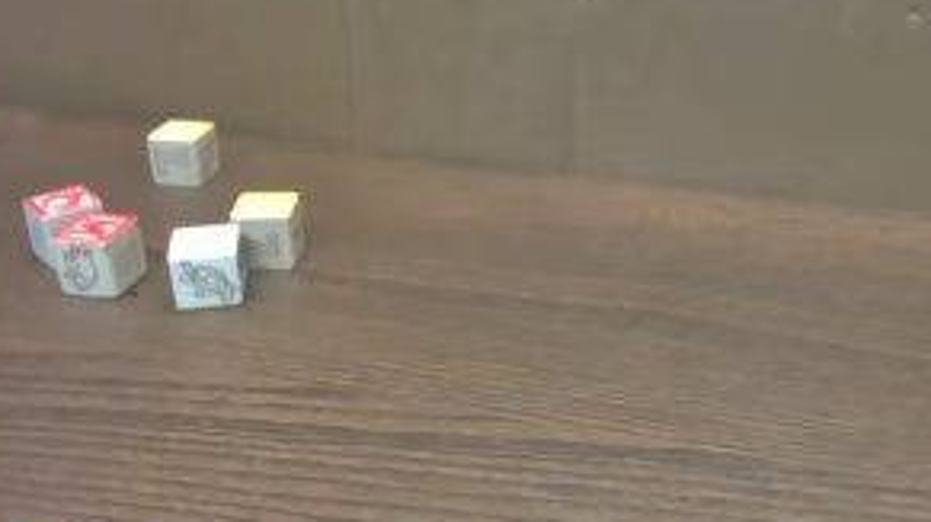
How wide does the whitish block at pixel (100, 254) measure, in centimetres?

Somewhere near 4.0 cm.

